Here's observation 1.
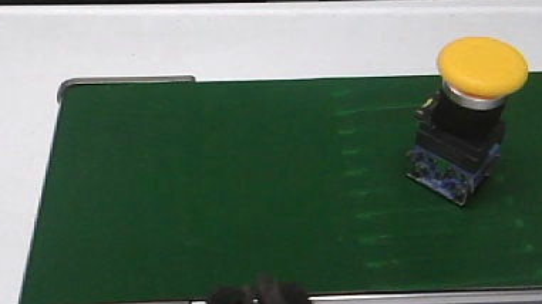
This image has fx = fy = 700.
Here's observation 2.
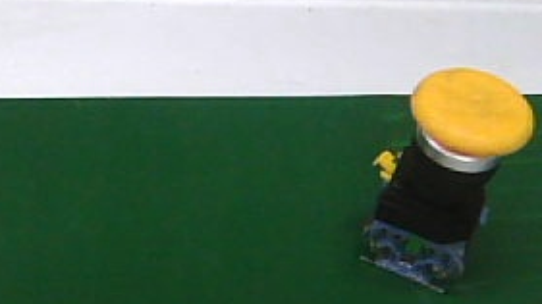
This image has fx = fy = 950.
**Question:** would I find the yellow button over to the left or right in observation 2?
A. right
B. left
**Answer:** A

